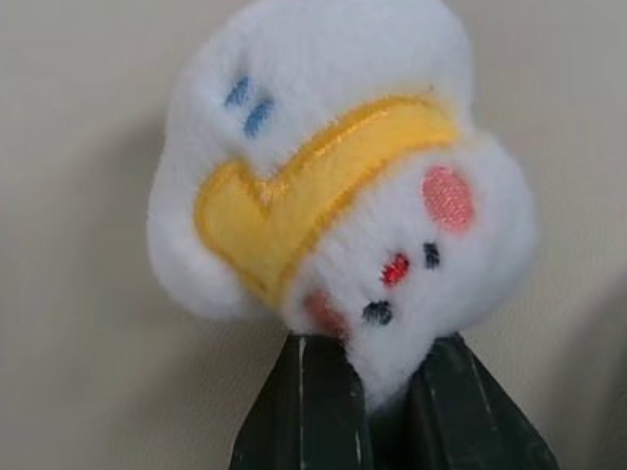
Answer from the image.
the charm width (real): 2in.
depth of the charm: 3in.
